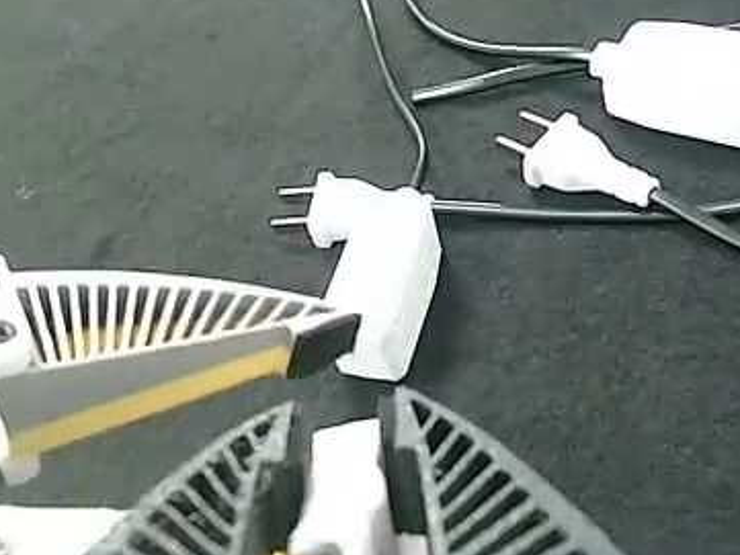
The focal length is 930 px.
| point x=443, y=349 observed depth | 0.27 m |
| how much farther point x=158, y=56 is than point x=58, y=482 | 0.11 m |
| Euclidean distance point x=376, y=171 to point x=58, y=482 | 0.14 m |
| depth of point x=376, y=171 | 0.31 m |
| point x=37, y=158 observed depth | 0.37 m |
| point x=107, y=553 camera depth | 0.10 m |
| point x=31, y=19 z-depth | 0.44 m |
| direct distance point x=31, y=19–point x=158, y=56 | 0.09 m |
